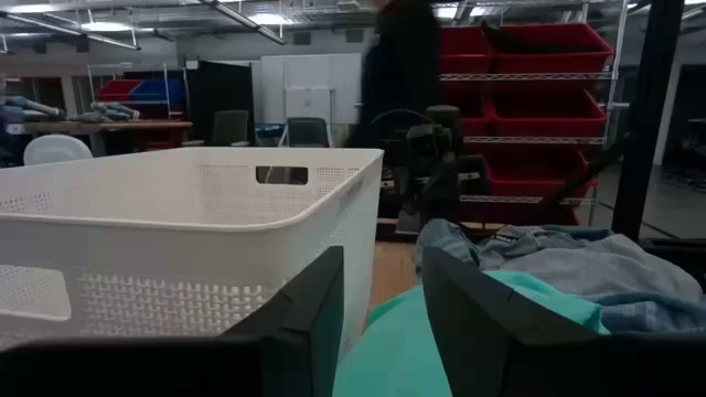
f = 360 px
How far back from the lens is the spot at pixel x=250, y=30? A rough figure will do.
approximately 4.9 m
How far back from the lens is the spot at pixel x=102, y=47? A rough figure will do.
approximately 5.1 m
How far back from the lens is the spot at pixel x=319, y=126? A rough figure will do.
approximately 3.9 m
How far back from the lens is the spot at pixel x=432, y=192? A rough figure will do.
approximately 0.5 m
How far back from the lens is the spot at pixel x=533, y=191? A rough figure will do.
approximately 2.0 m
How far back from the lens is the spot at pixel x=125, y=204? A rough figure will do.
approximately 0.4 m
Is the spot at pixel x=204, y=264 nearer than 0.3 m to the camera or not? Yes or no?
yes
Find the distance between the spot at pixel x=432, y=192 and the spot at pixel x=125, y=204. A rough figure will do.
approximately 0.4 m
